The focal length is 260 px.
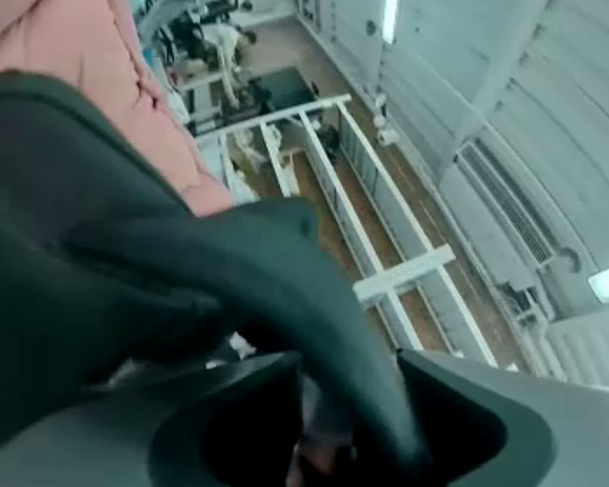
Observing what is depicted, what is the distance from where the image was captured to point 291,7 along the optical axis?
476.7cm

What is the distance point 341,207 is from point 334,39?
4.33 m

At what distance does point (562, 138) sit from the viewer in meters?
1.26

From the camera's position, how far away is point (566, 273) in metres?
1.58

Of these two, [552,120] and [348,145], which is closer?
[552,120]

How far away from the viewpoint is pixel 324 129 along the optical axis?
2.60m

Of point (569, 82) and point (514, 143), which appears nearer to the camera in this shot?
point (569, 82)

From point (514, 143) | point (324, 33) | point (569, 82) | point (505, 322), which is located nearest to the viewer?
point (569, 82)

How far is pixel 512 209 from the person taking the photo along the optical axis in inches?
70.33

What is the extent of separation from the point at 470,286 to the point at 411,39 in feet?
9.68

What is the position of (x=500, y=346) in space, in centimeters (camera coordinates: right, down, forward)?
(187.3, 107.2, 207.8)

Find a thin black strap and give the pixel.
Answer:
[254, 261]

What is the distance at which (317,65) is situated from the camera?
412.3cm

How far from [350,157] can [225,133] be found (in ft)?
4.69

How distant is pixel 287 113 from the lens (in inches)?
105.09

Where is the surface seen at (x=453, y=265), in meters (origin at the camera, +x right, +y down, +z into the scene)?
(1.537, 0.249, 2.468)

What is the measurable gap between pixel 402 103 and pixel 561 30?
2421 millimetres

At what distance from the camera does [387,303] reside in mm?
1959
